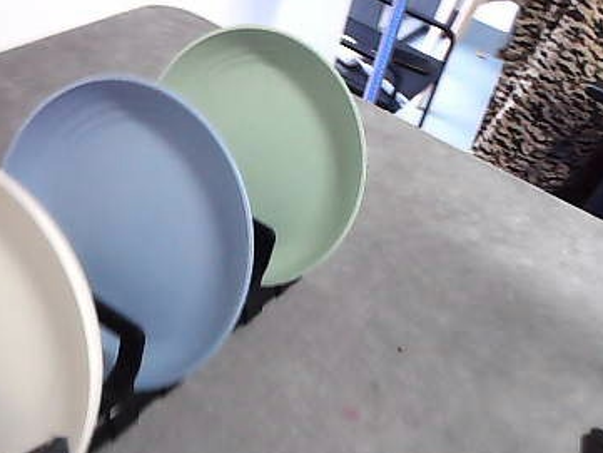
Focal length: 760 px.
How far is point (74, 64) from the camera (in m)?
0.842
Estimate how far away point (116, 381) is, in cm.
49.5
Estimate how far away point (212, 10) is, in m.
1.144
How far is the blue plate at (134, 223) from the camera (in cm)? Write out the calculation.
Actual span ≈ 19.7 cm
Edges: (73, 84), (220, 343)
Apparent span = √((220 − 73)² + (343 − 84)²) = 298 px
Distance = focal length × actual span ÷ apparent span = 760 × 19.7 ÷ 298 = 50.2 cm
